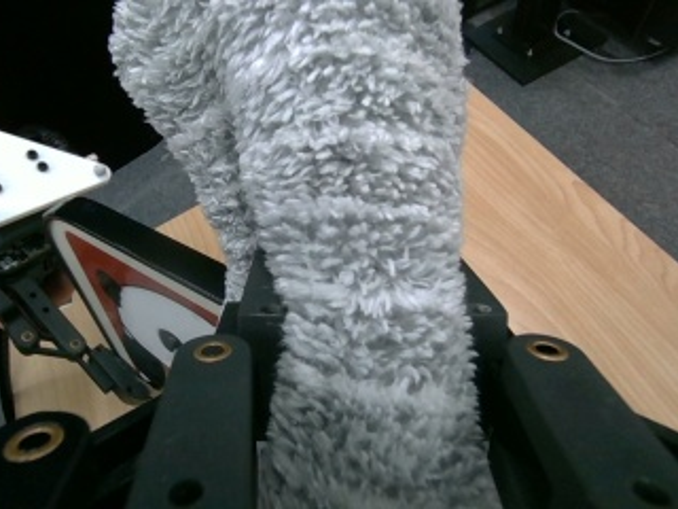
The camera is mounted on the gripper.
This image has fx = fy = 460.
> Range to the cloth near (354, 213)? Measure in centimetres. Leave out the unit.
7.2
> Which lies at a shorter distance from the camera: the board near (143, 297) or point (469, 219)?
board near (143, 297)
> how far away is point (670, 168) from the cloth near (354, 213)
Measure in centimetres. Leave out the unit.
137.9
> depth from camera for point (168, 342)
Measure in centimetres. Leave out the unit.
17.6
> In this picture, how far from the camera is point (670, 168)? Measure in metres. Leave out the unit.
1.168
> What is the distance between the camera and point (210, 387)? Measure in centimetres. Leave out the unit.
6.4
